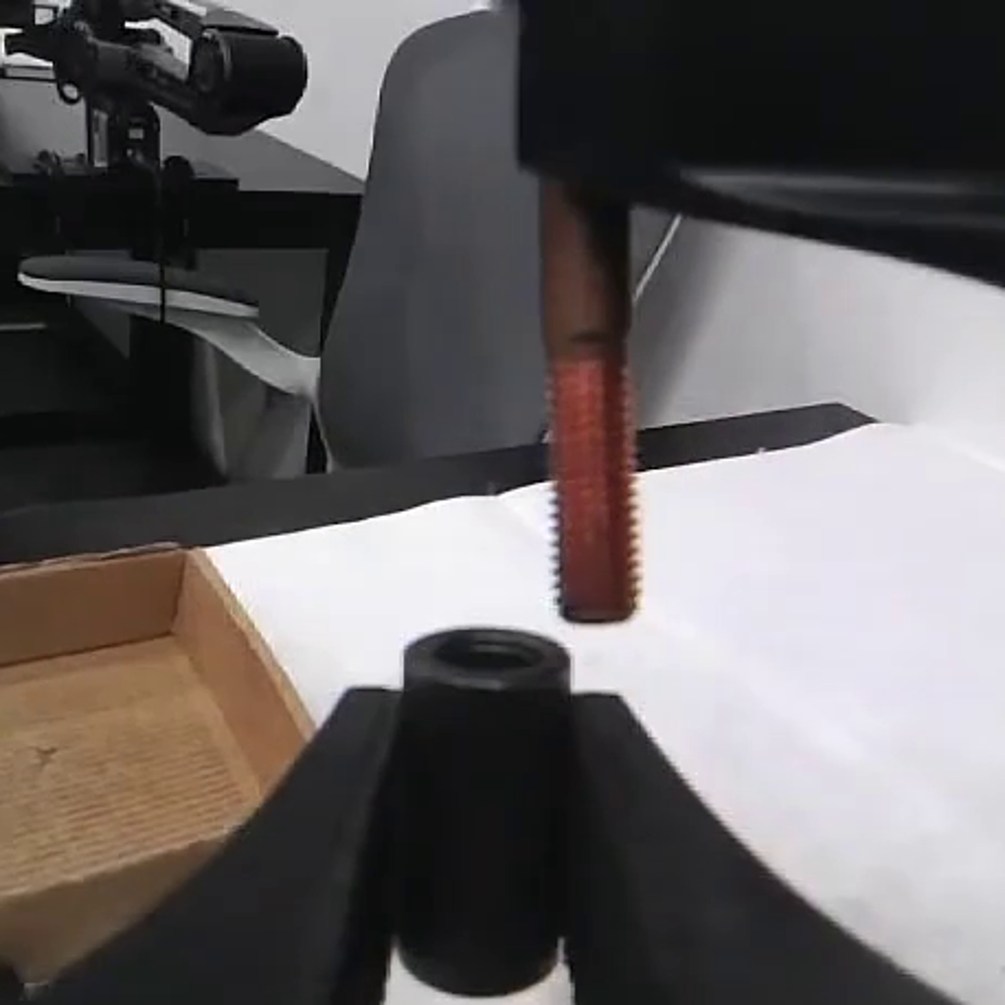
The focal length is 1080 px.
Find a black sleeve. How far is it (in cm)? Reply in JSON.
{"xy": [481, 843], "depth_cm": 10.4}
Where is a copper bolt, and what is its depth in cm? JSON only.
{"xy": [595, 516], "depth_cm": 10.0}
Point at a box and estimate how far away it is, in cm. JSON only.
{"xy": [240, 661], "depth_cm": 39.6}
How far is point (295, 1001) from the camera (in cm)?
6.3
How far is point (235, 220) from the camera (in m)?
1.302
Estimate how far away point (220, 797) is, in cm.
37.1
